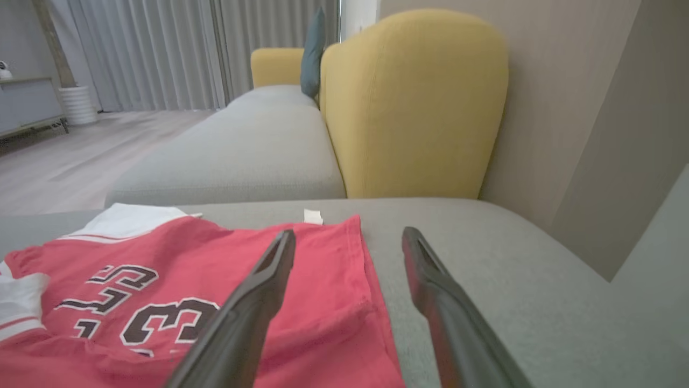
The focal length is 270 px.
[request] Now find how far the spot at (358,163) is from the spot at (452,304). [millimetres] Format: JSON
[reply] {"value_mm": 532}
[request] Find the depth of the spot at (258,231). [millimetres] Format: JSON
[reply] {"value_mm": 348}
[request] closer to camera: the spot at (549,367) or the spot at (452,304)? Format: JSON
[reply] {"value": "spot at (452,304)"}
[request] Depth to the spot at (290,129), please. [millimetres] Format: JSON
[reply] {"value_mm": 947}
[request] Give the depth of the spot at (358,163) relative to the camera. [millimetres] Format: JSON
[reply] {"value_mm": 588}
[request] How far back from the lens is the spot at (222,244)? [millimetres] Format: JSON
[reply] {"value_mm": 323}
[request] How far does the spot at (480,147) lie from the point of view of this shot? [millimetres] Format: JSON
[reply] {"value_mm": 555}
